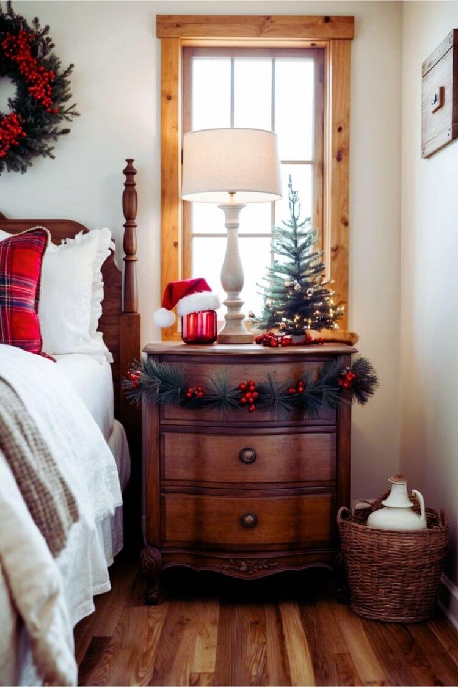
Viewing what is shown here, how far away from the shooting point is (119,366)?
272 cm

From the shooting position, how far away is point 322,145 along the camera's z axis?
9.41 ft

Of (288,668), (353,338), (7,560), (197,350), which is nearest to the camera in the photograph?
(7,560)

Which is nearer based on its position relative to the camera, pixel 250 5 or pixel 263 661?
pixel 263 661

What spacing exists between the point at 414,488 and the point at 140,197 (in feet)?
5.22

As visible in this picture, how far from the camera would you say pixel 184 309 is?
2.35m

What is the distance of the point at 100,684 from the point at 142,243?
169cm

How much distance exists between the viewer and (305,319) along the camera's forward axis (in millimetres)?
2420

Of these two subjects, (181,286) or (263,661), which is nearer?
(263,661)

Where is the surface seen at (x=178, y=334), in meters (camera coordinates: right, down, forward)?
(-0.21, -0.04, 2.81)

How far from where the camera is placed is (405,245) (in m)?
2.73

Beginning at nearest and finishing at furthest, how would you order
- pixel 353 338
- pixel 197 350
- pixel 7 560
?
pixel 7 560
pixel 197 350
pixel 353 338

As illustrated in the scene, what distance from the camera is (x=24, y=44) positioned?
2654 millimetres

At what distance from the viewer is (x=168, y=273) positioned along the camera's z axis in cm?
279

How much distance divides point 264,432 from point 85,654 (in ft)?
2.71

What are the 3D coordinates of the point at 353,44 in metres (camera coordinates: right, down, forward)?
(0.51, -1.22, 2.75)

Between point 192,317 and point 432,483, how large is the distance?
1020 millimetres

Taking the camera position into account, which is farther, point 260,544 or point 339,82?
point 339,82

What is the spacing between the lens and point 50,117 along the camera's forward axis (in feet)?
8.89

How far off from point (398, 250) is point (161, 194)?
1.01 metres

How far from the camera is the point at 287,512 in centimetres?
218

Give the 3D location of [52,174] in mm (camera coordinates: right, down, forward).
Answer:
(-725, -693, 2777)

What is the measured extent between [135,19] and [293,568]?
2207mm
